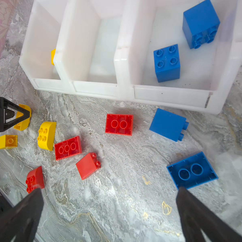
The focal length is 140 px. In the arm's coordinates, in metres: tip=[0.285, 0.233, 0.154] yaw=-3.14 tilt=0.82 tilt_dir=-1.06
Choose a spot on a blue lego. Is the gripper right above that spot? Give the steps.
Blue lego: at (192, 169)
Where the gripper would land: (147, 170)
Gap right in the image ≈ 0.060 m
Gap up in the image ≈ 0.006 m
Image right, in the arm's axes = (cos(yaw), sin(yaw)) = (cos(-3.14), sin(-3.14)) = (-1.000, -0.002)
Image up, in the arm's axes = (-sin(yaw), cos(yaw)) = (0.002, -1.000)
Move = gap right × image right + gap up × image up = 0.060 × (-1.000, -0.002) + 0.006 × (0.002, -1.000) = (-0.060, -0.006) m
Goal = tip + move = (0.285, 0.233) + (-0.060, -0.006) = (0.225, 0.227) m
Distance to move = √((-0.060)² + (-0.006)²) = 0.060 m
Lined up (within 0.02 m)? 0.060 ≥ 0.02, so no
